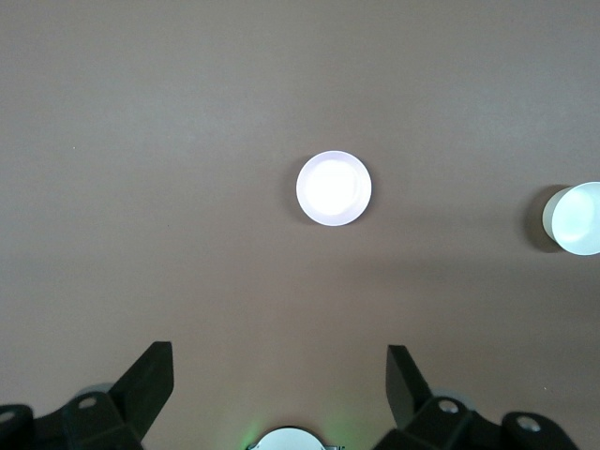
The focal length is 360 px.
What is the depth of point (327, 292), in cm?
65.2
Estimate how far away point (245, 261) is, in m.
0.646
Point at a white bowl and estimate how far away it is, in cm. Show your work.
Location: (334, 180)
Edge pixels: (333, 150), (333, 225)
Size in the image = 225 - 150 = 75 px
Physical size ≈ 12.4 cm
Depth = focal length × physical size / size in the image = 360 × 12.4 / 75 = 59.5 cm
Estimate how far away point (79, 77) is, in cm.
60.2
